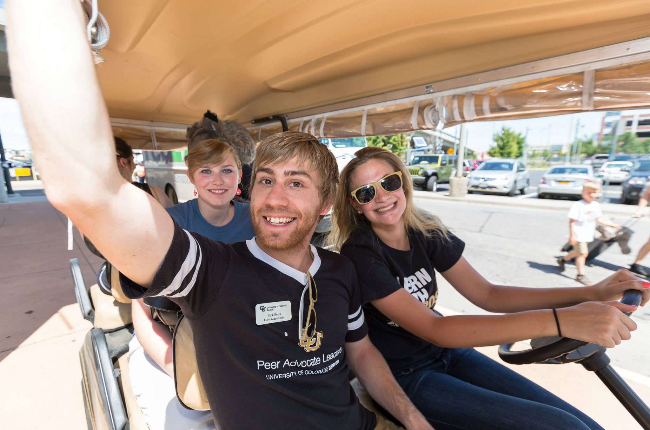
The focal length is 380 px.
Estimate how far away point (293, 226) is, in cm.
86.8
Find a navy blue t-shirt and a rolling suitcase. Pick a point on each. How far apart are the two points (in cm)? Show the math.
Navy blue t-shirt: pixel (399, 276), depth: about 106.1 cm
Rolling suitcase: pixel (606, 242), depth: about 265.7 cm
Difference across the image: about 174.2 cm
Depth difference = 265.7 - 106.1 = 159.6 cm
Total distance = sqrt(difference across the image^2 + depth difference^2) = sqrt(174.2^2 + 159.6^2) = 236.3 cm
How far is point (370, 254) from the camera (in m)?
1.028
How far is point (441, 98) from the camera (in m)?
1.202
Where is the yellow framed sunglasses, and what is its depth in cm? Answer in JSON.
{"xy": [372, 188], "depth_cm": 109.8}
